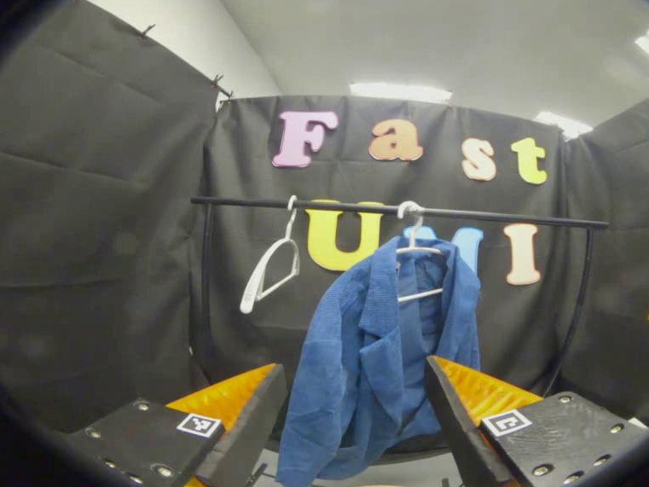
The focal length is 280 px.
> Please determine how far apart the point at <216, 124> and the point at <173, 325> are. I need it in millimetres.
1184 mm
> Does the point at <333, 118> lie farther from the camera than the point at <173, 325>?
yes
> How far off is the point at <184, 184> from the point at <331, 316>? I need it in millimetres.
1110 mm
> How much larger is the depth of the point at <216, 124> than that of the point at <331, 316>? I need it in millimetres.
857 mm
